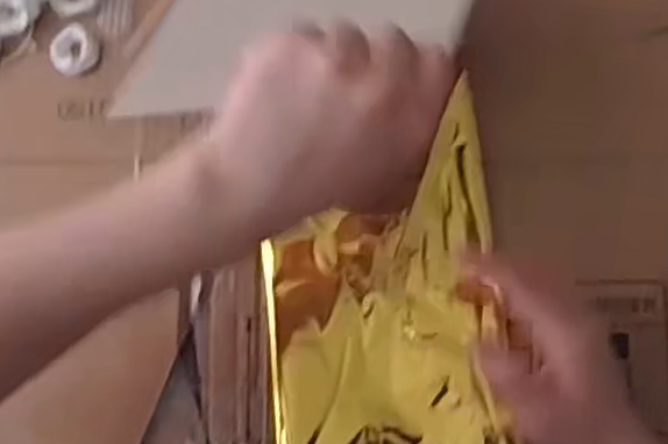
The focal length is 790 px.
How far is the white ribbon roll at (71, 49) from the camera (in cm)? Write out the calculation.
Endpoints: (74, 22), (74, 77)
Actual size ≈ 3.4 cm
Size in the image = 77 − 22 = 55 px
Depth = focal length × actual size / size in the image = 790 × 3.4 / 55 = 48.8 cm
